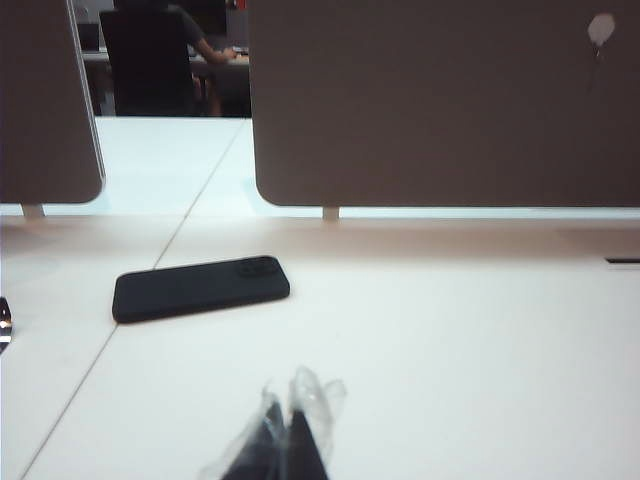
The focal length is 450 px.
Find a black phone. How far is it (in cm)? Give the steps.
Position in the image: (165, 292)
Opposite edges: (113, 300), (284, 274)
Size in the image = sqrt((284 - 113)**2 + (300 - 274)**2) = 173 px
Real size ~ 16.0 cm
Distance = focal length * real size / size in the image = 450 * 16.0 / 173 = 41.6 cm
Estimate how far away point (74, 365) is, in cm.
35.5
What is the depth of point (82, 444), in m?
0.288
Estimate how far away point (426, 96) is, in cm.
55.0
